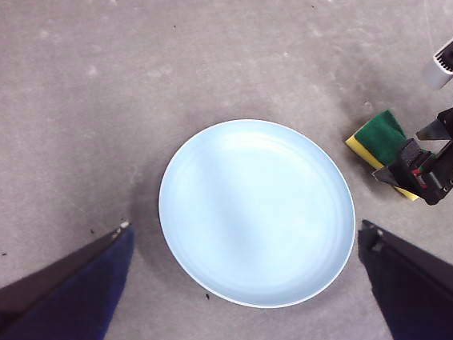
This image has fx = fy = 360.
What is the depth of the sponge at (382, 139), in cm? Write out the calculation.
True span ≈ 6.1 cm
Endpoints: (362, 158), (399, 124)
Apparent span = √((399 - 362)² + (158 - 124)²) = 50 px
Distance from the camera = focal length · true span / apparent span = 360 · 6.1 / 50 = 43.9 cm
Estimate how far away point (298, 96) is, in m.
0.488
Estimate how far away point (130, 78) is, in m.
0.445
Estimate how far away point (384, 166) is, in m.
0.427
